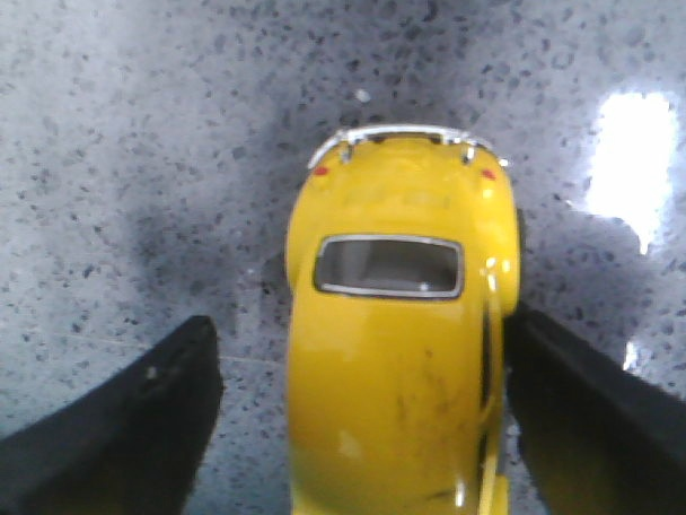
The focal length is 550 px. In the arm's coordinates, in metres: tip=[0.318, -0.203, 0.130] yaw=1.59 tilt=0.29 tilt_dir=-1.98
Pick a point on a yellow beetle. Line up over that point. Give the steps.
Yellow beetle: pixel (402, 246)
Going straight down, the gripper lands at: (359, 379)
Offset right in the picture: about 0.011 m
Offset up in the picture: about 0.035 m
Picture right, in the arm's axes = (cos(yaw), sin(yaw)) = (cos(1.59), sin(1.59)) = (-0.019, 1.000)
Picture up, in the arm's axes = (-sin(yaw), cos(yaw)) = (-1.000, -0.019)
Move = offset right * picture right + offset up * picture up = 0.011 * (-0.019, 1.000) + 0.035 * (-1.000, -0.019) = (-0.035, 0.010) m
Target = tip + move = (0.318, -0.203) + (-0.035, 0.010) = (0.283, -0.193) m
Distance to move = sqrt((-0.035)^2 + 0.010^2) = 0.036 m
Lined up before moving (within 0.02 m)? 0.036 >= 0.02, so no
